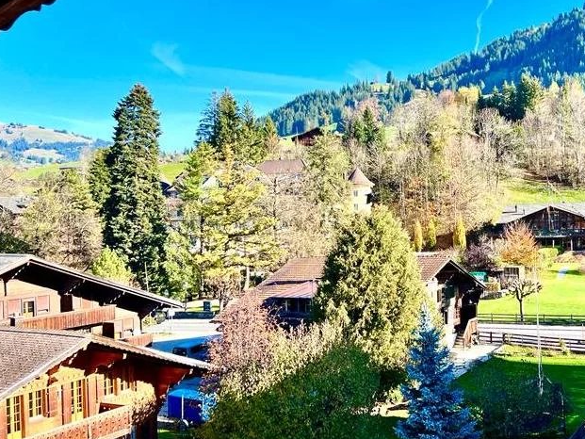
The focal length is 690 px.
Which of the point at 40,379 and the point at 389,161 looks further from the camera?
the point at 389,161

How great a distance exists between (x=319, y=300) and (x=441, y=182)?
43912 millimetres

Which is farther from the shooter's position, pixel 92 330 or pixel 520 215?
pixel 520 215

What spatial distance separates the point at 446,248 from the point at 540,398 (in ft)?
146

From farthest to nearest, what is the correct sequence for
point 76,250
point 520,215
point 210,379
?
point 520,215, point 76,250, point 210,379

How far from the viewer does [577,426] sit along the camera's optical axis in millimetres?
25366

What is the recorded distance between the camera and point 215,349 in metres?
22.8

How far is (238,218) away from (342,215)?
11681 millimetres

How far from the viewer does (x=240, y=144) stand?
3135 inches

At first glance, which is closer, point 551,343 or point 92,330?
point 92,330

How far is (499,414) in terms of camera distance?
22463 millimetres

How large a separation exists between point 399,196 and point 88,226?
3296 cm

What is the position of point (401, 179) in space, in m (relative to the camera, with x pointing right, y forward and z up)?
(11.63, 72.92, 4.26)

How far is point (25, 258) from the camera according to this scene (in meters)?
24.8

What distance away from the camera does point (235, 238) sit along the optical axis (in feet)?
174

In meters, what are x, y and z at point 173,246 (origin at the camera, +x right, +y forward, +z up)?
(-10.42, 61.39, -2.36)

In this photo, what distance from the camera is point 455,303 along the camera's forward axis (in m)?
40.6

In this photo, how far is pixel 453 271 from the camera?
131 ft

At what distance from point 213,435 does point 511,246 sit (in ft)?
147

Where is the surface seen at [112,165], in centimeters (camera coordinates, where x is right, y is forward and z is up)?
(-1589, 6195, 480)

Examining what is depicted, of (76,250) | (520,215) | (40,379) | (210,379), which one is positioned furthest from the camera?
(520,215)

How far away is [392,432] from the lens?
26.4 metres

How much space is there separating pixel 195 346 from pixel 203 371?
18.4 metres
